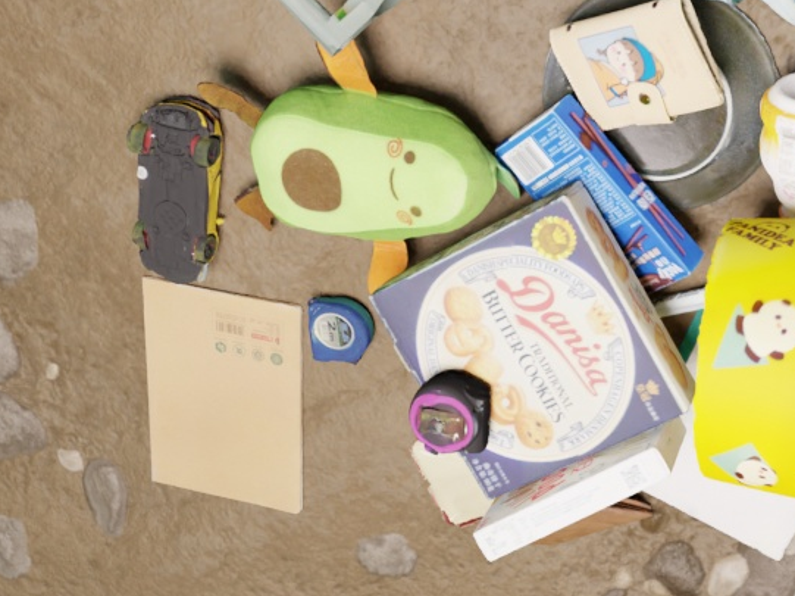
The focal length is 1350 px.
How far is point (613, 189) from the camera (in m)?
0.988
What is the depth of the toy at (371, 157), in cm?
102.1
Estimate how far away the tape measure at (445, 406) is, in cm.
97.6
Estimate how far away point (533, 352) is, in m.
0.971
